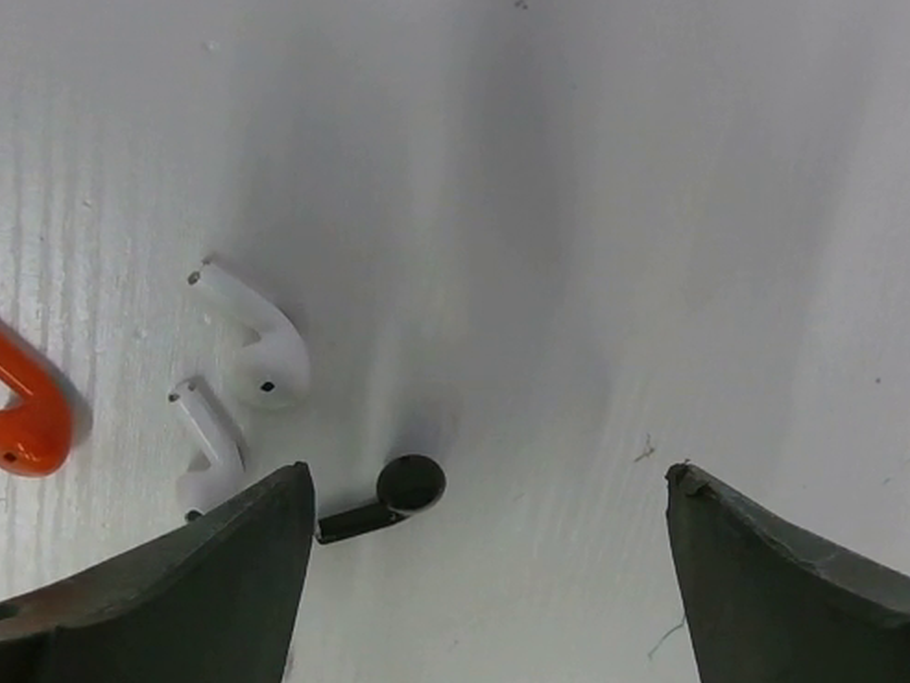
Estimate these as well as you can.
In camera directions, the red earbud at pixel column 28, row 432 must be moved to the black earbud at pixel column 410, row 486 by 7.0 cm right, 1.3 cm down and 2.6 cm forward.
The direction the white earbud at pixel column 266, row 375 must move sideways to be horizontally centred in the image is right.
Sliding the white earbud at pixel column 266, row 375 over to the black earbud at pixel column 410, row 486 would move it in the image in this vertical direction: down.
